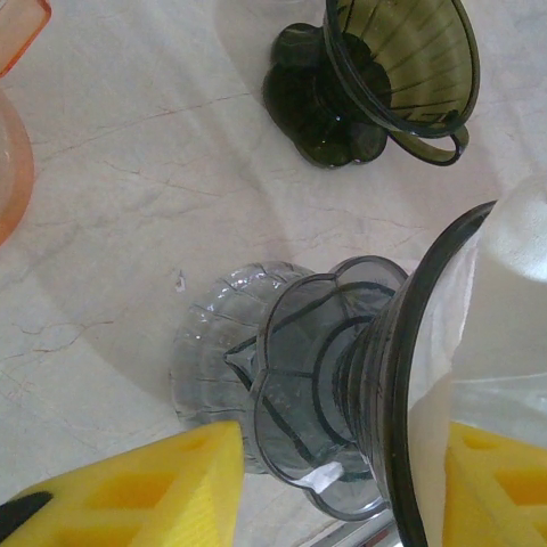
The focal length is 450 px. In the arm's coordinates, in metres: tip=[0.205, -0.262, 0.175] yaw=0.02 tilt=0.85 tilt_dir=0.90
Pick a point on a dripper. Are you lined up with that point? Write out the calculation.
Dripper: at (315, 389)
Spot straight below the gripper: (333, 444)
Error right in the picture ≈ 0.031 m, ignoring height (the point only appears left of the landing spot because of the viewpoint)
Error up in the picture ≈ 0.005 m
Picture right, in the arm's axes = (cos(yaw), sin(yaw)) = (cos(0.02), sin(0.02)) = (1.000, 0.020)
Picture up, in the arm's axes = (-sin(yaw), cos(yaw)) = (-0.020, 1.000)
Move = error right × picture right + error up × picture up = 0.031 × (1.000, 0.020) + 0.005 × (-0.020, 1.000) = (0.031, 0.006) m
Goal = tip + move = (0.205, -0.262) + (0.031, 0.006) = (0.236, -0.256) m
Length of the move = √(0.031² + 0.006²) = 0.032 m
Lined up (within 0.02 m)? 0.032 ≥ 0.02, so no
